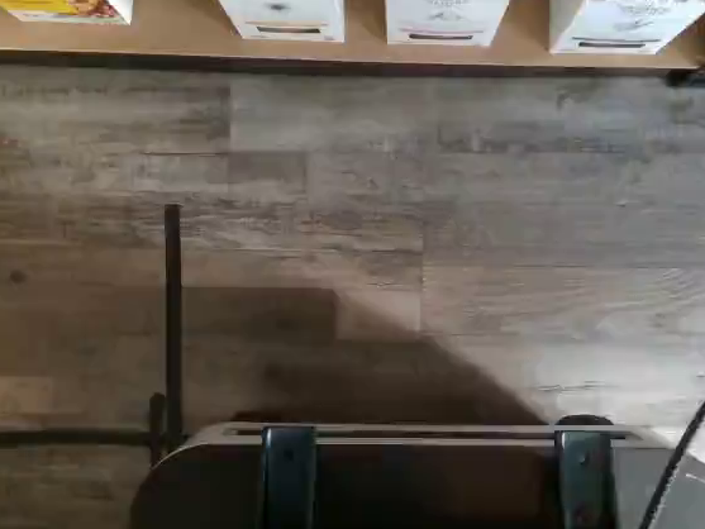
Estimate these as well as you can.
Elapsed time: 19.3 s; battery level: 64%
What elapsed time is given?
The elapsed time given is 19.3 s.
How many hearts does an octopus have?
An octopus has three hearts.
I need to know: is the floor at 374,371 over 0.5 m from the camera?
yes
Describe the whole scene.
The camera looks down at a greyish-brown, wood-look plank floor with a shadow across it. Along the top edge is a tan surface holding several mostly white boxes, one with yellow on it. Dark gripper parts and a black bar show at the bottom and left.
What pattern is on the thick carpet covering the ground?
The ground isn't carpeted; it has a wood-look plank surface.
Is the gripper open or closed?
It looks open.
